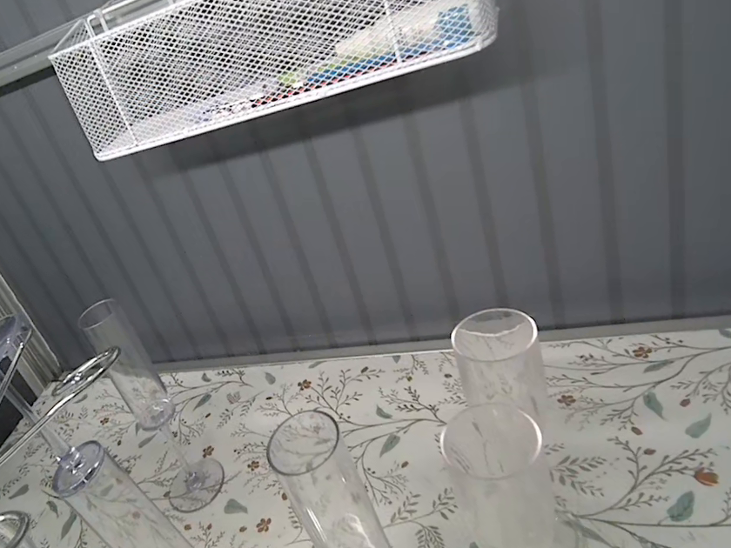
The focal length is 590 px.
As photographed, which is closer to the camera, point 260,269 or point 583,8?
point 583,8

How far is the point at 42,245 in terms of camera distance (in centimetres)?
82.4

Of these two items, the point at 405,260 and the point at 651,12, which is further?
the point at 405,260

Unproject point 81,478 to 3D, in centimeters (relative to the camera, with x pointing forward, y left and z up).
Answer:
(38.4, 20.4, -13.8)

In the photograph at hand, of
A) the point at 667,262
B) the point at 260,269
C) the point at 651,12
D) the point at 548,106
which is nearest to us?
the point at 651,12

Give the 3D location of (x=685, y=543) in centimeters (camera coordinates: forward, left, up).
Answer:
(50.4, -23.5, -19.3)

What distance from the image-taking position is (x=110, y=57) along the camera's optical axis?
0.520 m

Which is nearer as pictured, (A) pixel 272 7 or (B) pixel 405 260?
(A) pixel 272 7

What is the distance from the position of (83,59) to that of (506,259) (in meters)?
0.496

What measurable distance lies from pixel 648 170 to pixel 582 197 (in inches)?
2.32

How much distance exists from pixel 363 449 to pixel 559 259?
292 mm

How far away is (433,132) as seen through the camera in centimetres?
64.1

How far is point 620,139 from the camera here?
62.0 centimetres

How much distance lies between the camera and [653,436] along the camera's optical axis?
58.6 centimetres

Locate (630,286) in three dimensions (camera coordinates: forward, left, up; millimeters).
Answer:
(709, -275, -14)

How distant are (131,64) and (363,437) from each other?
440 mm

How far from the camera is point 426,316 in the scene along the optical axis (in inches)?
30.62

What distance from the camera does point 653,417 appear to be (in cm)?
60.0

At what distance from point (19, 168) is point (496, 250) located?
2.102 ft

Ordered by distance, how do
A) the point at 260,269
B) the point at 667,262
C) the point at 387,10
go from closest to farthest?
1. the point at 387,10
2. the point at 667,262
3. the point at 260,269

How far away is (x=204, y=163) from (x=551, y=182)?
15.32 inches

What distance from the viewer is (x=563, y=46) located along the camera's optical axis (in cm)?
58.0

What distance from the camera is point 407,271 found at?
744mm
